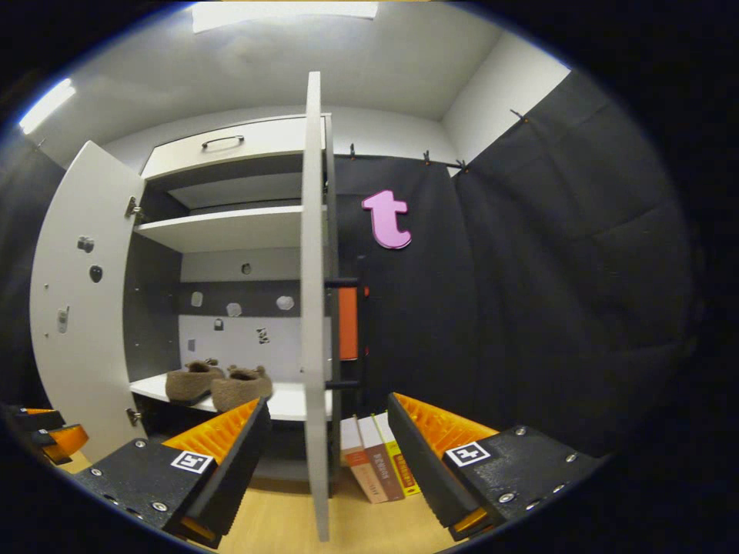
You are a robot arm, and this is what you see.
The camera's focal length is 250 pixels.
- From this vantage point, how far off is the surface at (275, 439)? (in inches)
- About 19.9 inches.
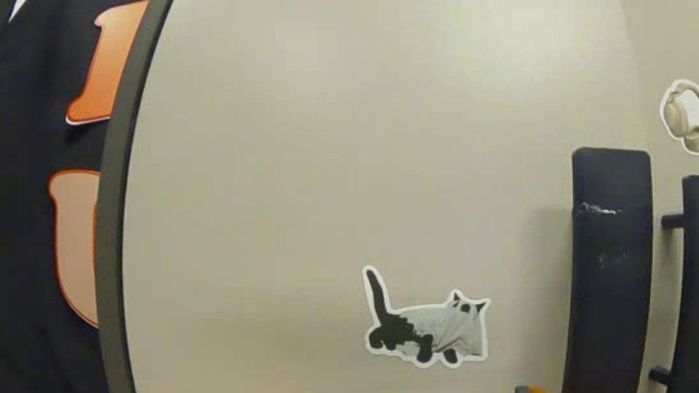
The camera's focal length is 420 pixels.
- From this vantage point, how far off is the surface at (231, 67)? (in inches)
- About 7.5 inches.
